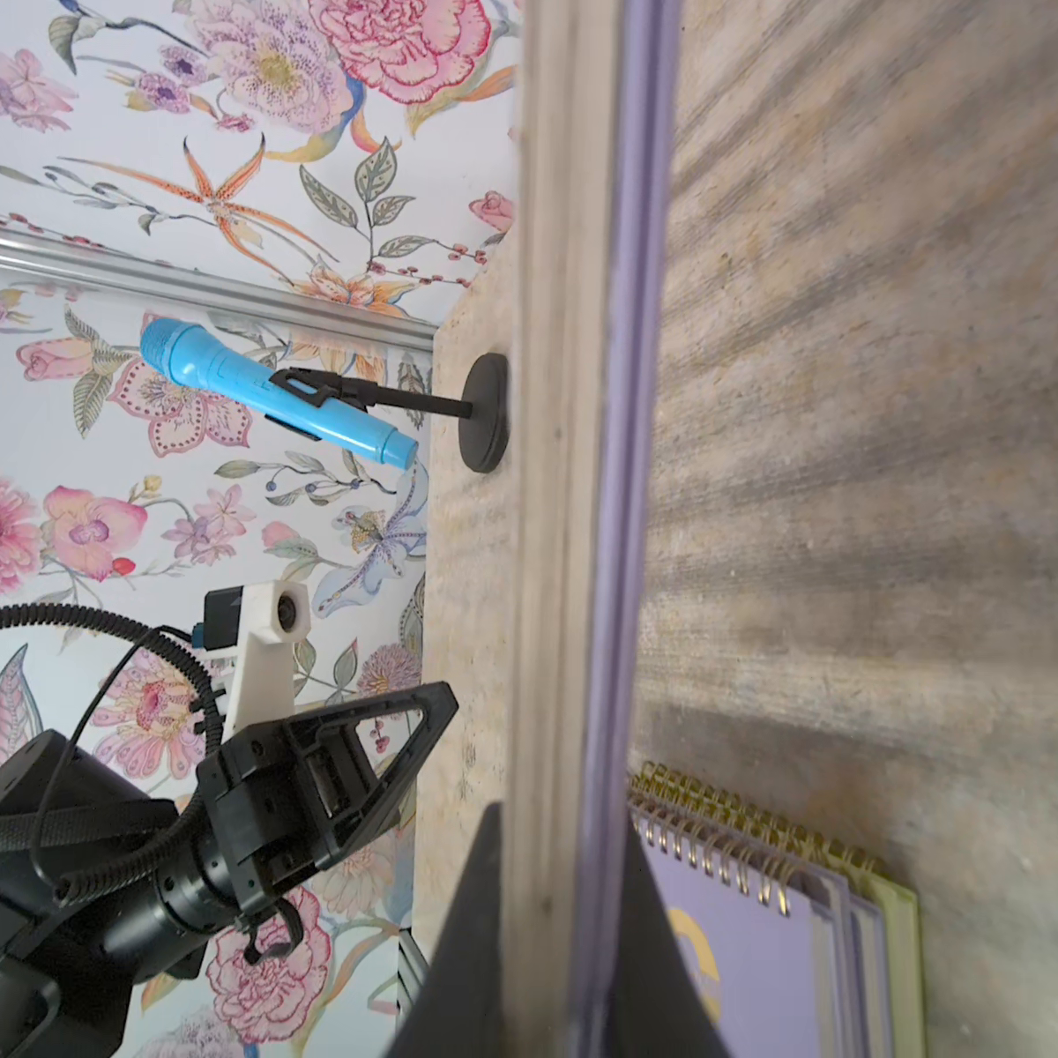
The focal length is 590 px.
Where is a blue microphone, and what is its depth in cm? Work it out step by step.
Location: (186, 354)
Edges: (143, 332), (411, 466)
Apparent size = √((411 - 143)² + (466 - 332)²) = 300 px
Real size ≈ 23.3 cm
Depth = focal length · real size / apparent size = 590 · 23.3 / 300 = 45.8 cm
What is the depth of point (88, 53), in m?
0.446
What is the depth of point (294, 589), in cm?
32.8
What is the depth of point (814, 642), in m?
0.247
